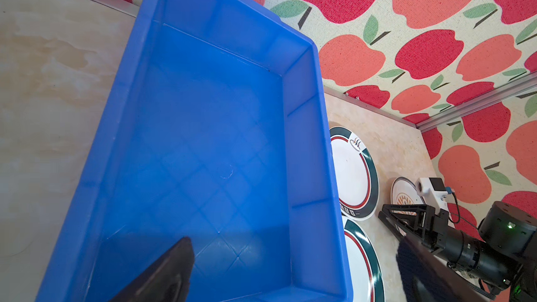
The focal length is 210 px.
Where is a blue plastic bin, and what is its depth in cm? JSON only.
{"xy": [210, 162], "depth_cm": 27.2}
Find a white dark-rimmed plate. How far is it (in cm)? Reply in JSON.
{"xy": [354, 165], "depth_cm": 47.6}
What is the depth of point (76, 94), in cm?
22.5
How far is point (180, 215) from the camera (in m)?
0.229
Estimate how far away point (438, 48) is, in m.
0.510
